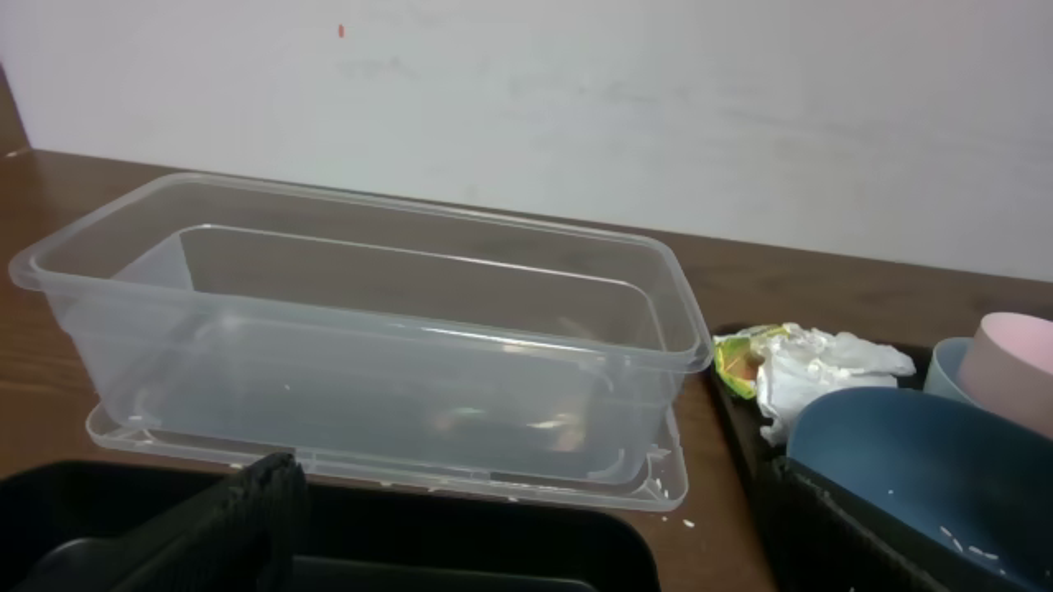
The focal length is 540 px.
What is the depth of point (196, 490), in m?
0.226
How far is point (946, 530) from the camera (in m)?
0.297
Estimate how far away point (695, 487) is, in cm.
31.1
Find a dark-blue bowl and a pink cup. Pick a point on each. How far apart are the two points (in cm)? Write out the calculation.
Dark-blue bowl: at (945, 466), depth ~ 32.2 cm
Pink cup: at (1007, 364), depth ~ 31.4 cm
Gap in the image plane ~ 7.0 cm
Depth gap = 32.2 - 31.4 = 0.8 cm
Straight-line distance = sqrt(gap in the image plane**2 + depth gap**2) = sqrt(7.0**2 + 0.8**2) = 7.0 cm
